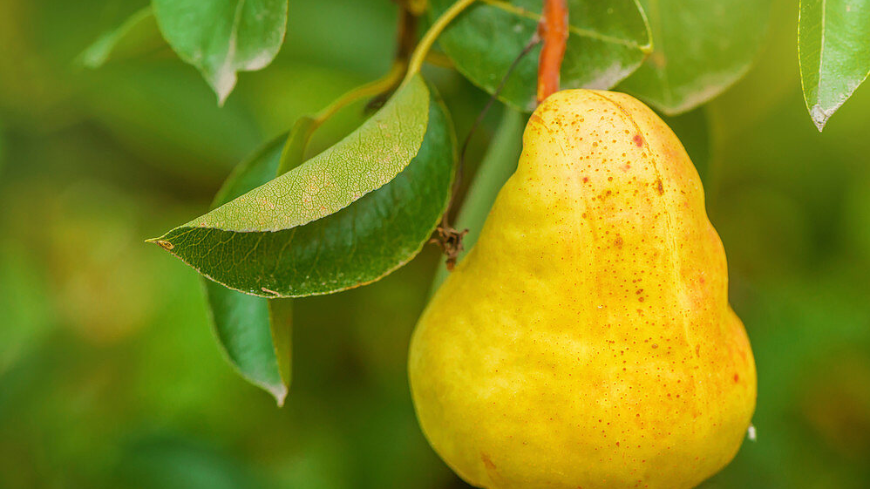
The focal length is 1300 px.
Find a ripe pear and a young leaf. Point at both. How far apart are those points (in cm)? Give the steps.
Ripe pear: pixel (587, 326), depth ≈ 27.4 cm
Young leaf: pixel (318, 212), depth ≈ 26.3 cm
Gap in the image plane ≈ 6.0 cm
Depth gap = 27.4 − 26.3 = 1.1 cm
Straight-line distance = √(gap in the image plane² + depth gap²) = √(6.0² + 1.1²) = 6.1 cm
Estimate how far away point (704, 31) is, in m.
0.34
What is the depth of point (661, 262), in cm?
27.7
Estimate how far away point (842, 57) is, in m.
0.27
